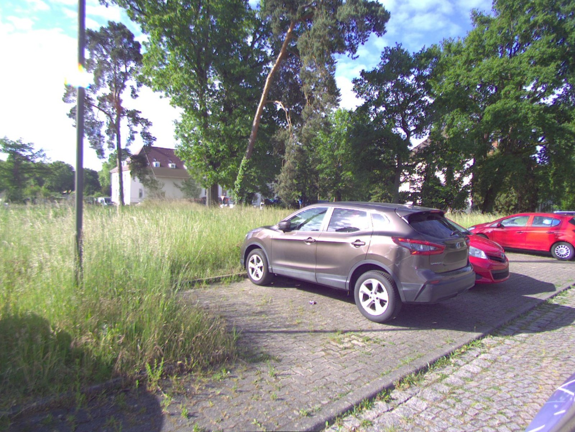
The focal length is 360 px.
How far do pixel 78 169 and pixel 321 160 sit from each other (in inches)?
2209

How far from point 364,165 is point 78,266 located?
3511cm

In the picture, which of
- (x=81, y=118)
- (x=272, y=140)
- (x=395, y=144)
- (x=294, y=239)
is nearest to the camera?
(x=81, y=118)

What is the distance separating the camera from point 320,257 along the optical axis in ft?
18.5

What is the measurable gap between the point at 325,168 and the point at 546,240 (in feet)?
161

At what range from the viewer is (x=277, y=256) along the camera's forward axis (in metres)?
6.40

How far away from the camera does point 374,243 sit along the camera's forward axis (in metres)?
4.80

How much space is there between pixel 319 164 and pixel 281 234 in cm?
4991

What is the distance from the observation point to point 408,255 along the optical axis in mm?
4569

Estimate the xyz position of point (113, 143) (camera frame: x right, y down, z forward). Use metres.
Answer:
(-21.55, -8.60, 43.69)

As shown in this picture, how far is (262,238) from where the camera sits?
264 inches

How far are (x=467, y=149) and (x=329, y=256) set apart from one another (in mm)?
34822

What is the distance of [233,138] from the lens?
112ft

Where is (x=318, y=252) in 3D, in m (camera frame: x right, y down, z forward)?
(0.48, 0.55, 5.60)

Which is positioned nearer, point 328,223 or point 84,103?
point 84,103

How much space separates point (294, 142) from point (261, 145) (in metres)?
9.17

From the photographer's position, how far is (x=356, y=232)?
5.24 m

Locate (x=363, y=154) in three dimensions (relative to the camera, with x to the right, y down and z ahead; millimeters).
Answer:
(8333, -6504, 39065)

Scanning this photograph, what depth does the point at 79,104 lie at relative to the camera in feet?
13.1

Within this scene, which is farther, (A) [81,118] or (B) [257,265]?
(B) [257,265]

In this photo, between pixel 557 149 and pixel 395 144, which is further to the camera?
pixel 557 149

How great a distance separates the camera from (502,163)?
37957mm

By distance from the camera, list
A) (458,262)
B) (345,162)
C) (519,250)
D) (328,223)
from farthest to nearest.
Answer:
(345,162) > (519,250) > (328,223) > (458,262)
